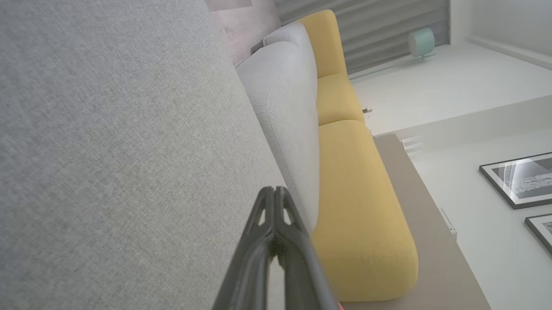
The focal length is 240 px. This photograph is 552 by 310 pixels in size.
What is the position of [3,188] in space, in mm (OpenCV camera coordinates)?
(-116, 14, 94)

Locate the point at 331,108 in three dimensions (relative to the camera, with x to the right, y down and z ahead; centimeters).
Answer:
(42.8, -35.3, 188.5)

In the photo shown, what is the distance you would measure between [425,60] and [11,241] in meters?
3.794

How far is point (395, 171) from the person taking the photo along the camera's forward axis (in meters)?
1.571

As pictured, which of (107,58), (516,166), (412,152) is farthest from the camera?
(412,152)

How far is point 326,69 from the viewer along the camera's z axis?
2.768m

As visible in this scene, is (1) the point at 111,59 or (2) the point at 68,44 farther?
(1) the point at 111,59

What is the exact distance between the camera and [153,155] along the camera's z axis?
17.1 centimetres

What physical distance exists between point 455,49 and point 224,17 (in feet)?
10.191

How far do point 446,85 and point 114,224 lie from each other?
285.9 centimetres

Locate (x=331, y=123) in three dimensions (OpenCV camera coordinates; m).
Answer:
(0.394, -0.223, 1.745)

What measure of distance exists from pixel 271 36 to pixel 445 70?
205.4 cm

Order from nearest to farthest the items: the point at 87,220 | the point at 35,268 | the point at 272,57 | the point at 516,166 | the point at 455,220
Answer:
1. the point at 35,268
2. the point at 87,220
3. the point at 272,57
4. the point at 455,220
5. the point at 516,166

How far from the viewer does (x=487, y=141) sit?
181.4 centimetres

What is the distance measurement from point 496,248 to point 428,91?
1.668 meters

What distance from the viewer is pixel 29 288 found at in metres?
0.093

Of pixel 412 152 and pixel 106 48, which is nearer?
pixel 106 48

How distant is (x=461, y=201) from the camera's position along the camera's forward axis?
1431 mm

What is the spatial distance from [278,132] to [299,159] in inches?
5.52

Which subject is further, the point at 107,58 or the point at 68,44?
the point at 107,58

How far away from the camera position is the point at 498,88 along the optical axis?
1.963 metres

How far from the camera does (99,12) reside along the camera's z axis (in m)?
0.160

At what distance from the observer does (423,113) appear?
2034 millimetres
